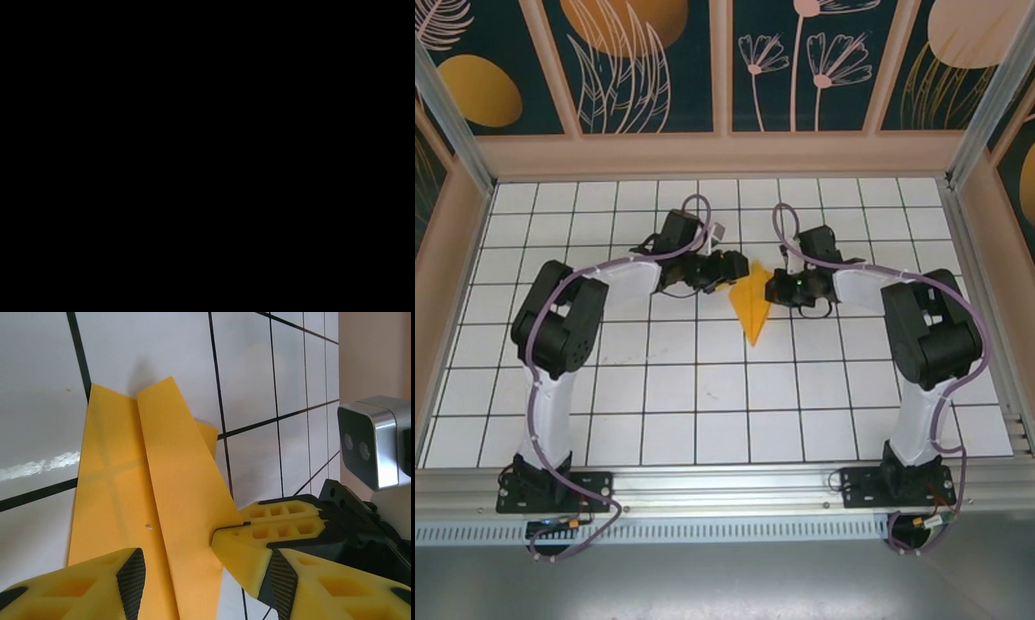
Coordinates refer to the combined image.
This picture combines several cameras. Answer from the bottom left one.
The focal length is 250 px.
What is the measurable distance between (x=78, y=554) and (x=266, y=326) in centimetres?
24.4

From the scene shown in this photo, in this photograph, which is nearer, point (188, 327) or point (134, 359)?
point (134, 359)

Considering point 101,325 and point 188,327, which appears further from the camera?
point 188,327

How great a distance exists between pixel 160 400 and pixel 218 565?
10.9cm

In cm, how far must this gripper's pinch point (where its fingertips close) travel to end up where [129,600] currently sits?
3.0

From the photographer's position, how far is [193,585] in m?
0.160

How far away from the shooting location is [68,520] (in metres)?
0.109

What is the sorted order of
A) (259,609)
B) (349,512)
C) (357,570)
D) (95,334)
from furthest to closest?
1. (259,609)
2. (349,512)
3. (95,334)
4. (357,570)

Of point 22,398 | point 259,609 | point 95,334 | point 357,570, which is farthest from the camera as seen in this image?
point 259,609

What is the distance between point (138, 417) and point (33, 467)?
2.16 inches

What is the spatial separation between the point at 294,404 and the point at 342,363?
0.320m

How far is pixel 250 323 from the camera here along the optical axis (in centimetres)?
21.8

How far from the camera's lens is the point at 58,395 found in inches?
4.07

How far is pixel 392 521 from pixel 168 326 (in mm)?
171

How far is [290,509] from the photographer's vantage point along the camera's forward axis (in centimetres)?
16.1

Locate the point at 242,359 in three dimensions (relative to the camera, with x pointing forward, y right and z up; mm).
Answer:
(211, 32, 91)

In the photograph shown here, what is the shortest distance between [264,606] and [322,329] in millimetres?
391

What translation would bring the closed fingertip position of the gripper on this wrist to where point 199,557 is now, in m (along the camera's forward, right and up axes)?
(0.063, -0.004, -0.021)

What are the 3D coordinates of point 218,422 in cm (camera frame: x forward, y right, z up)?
(18.9, 1.1, 3.4)

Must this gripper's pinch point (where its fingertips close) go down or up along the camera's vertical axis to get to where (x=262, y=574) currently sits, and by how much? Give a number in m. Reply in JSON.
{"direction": "down", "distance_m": 0.022}

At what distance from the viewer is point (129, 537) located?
13.2cm

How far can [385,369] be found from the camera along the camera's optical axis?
49.5 centimetres

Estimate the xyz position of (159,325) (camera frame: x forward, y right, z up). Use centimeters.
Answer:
(14.2, -2.5, 8.0)

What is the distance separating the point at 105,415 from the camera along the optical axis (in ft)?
0.392

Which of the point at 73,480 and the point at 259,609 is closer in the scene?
the point at 73,480

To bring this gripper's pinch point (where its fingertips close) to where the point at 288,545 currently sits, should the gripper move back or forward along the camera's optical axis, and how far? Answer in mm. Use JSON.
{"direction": "forward", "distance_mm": 34}

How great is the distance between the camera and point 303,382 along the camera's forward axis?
0.326m
